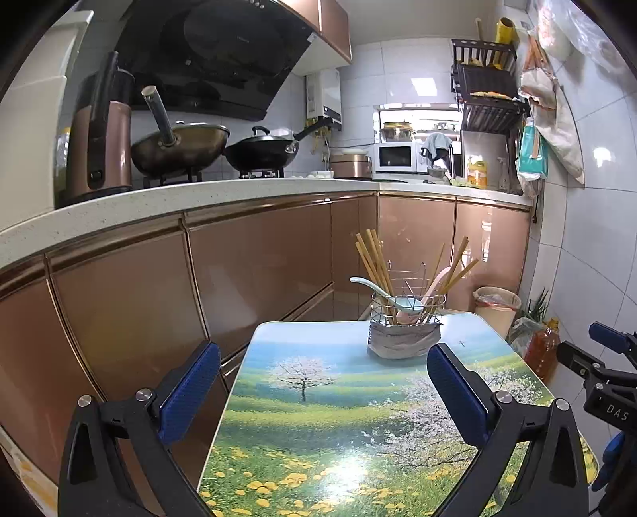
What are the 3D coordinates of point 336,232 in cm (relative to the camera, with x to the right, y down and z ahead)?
(4.8, -14.4, 91.1)

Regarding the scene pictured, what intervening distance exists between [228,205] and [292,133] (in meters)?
1.244

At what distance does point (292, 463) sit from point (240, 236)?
1.428 feet

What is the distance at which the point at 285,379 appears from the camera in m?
0.408

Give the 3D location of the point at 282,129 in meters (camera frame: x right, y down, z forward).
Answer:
(-0.256, -0.889, 1.342)

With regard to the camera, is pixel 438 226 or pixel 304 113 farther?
pixel 304 113

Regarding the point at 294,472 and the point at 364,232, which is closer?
the point at 294,472

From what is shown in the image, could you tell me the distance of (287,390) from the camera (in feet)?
1.248

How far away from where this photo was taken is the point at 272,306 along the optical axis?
636mm

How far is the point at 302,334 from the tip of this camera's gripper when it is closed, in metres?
0.431

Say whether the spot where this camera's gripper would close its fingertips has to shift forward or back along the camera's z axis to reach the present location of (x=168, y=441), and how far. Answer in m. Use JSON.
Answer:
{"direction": "back", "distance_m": 0.076}

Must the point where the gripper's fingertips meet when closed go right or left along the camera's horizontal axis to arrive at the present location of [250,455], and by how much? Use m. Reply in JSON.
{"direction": "left", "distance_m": 0.098}

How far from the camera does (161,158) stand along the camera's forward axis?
0.481 m

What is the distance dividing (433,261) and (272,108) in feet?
4.296

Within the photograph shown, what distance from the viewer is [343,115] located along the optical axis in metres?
1.729

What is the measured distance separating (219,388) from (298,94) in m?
1.750

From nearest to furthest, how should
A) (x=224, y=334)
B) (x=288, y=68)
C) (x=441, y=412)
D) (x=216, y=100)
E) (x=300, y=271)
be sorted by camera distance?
1. (x=441, y=412)
2. (x=224, y=334)
3. (x=300, y=271)
4. (x=216, y=100)
5. (x=288, y=68)

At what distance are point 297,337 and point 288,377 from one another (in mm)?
130

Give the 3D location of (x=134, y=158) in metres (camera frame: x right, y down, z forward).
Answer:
(-0.511, -0.306, 0.464)

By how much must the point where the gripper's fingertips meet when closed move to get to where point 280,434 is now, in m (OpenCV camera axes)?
(-0.062, 0.201, 0.163)

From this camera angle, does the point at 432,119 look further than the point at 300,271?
Yes

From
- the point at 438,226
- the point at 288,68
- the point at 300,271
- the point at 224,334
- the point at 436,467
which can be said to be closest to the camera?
the point at 436,467

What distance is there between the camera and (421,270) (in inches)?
52.74

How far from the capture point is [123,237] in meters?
0.276

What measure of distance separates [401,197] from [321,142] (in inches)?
34.60

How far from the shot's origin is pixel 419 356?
451mm

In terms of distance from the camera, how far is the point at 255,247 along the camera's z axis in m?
0.549
